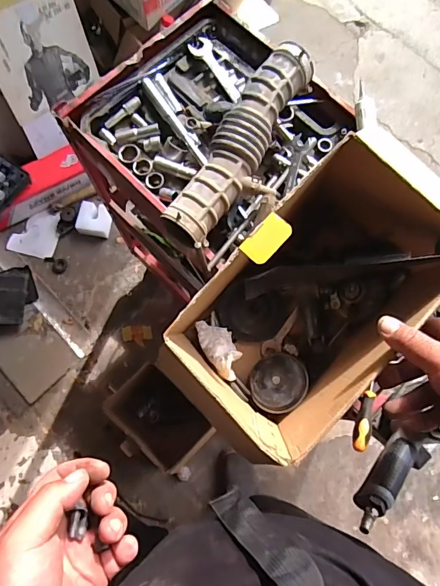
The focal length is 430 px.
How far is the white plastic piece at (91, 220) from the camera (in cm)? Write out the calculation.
Edges: (77, 216), (112, 222)
Actual size ≈ 12.6 cm
Size in the image = √((112 − 77)² + (222 − 216)²) = 36 px
Distance from the camera = focal length × actual size / size in the image = 430 × 12.6 / 36 = 150.5 cm
